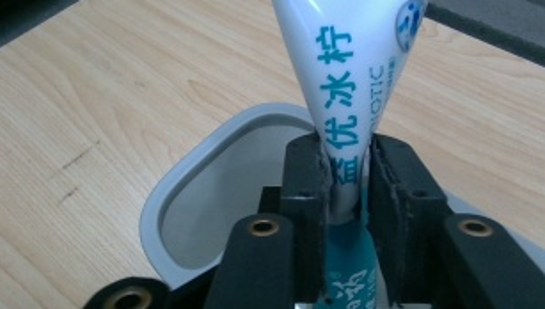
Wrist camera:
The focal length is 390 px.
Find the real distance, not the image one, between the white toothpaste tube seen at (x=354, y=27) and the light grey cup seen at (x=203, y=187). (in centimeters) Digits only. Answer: 9.6
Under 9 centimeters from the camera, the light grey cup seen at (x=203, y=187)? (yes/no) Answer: no
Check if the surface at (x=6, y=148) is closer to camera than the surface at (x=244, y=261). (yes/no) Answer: no
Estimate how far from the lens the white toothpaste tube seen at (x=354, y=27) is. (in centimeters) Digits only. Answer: 7.2
